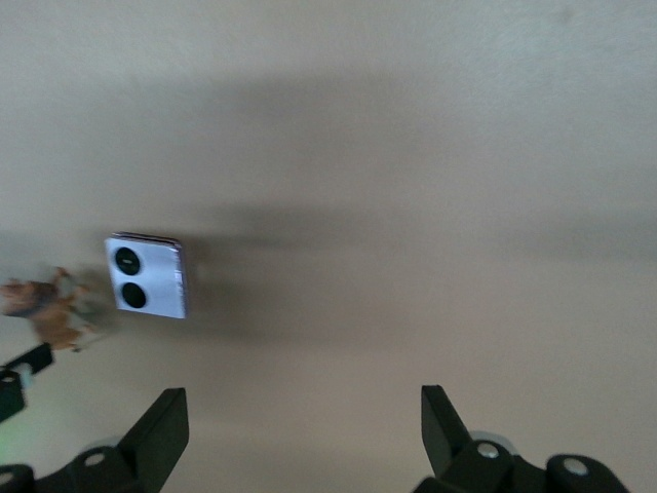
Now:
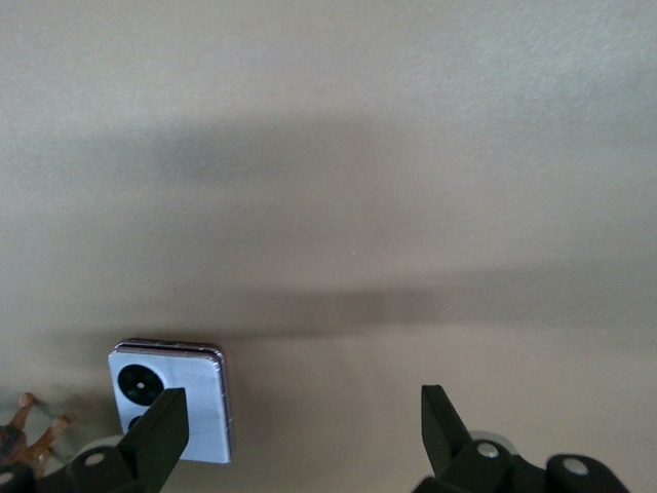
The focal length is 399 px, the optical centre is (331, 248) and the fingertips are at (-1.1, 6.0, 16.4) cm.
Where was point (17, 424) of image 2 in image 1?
[54, 284]
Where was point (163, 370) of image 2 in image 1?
[142, 252]
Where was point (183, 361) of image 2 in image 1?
[155, 247]
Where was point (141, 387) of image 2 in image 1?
[128, 263]
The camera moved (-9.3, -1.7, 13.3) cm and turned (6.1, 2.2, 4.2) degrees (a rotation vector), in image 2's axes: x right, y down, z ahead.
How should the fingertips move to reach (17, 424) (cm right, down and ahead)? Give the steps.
Match in image 1: (54, 284)
Lens distortion: small
Corrected for the turn = (54, 284) rotated by (-6.1, -2.2, -4.2) degrees = (30, 351)
Disparity in y = 351 − 424 = -73 px
Pixels from centre = 351 − 248 = 103 px
Depth = (focal length × move down − pixels from centre × move ahead) / disparity = (399 × (-1.7) − 103 × 13.3) / (-73) = (-678.3 − 1369.9) / (-73) = -2048.2 / (-73) = 28.1 cm
Right of the camera ≈ -22.3 cm
Down from the camera ≈ 12.6 cm
From the fingertips = (right, down, depth) − fingertips = (-22.3, 12.6, 28.1) − (-1.1, 6.0, 16.4) = (-21.2, 6.6, 11.7) cm
Is that point where the fingertips would close? no
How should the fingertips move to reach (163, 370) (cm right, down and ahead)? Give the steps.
Match in image 1: (142, 252)
Lens distortion: small
Corrected for the turn = (142, 252) rotated by (-6.1, -2.2, -4.2) degrees = (124, 310)
Disparity in y = 310 − 370 = -60 px
Pixels from centre = 310 − 248 = 62 px
Depth = (focal length × move down − pixels from centre × move ahead) / disparity = (399 × (-1.7) − 62 × 13.3) / (-60) = (-678.3 − 824.6) / (-60) = -1502.9 / (-60) = 25.0 cm
Right of the camera = (x − centre x) × depth / focal length = (163 − 331) × 25.0 / 399 = -10.5 cm
Down from the camera = (y − centre y) × depth / focal length = (370 − 248) × 25.0 / 399 = 7.6 cm
From the fingertips = (right, down, depth) − fingertips = (-10.5, 7.6, 25.0) − (-1.1, 6.0, 16.4) = (-9.4, 1.6, 8.6) cm
Is that point where the fingertips would close? no
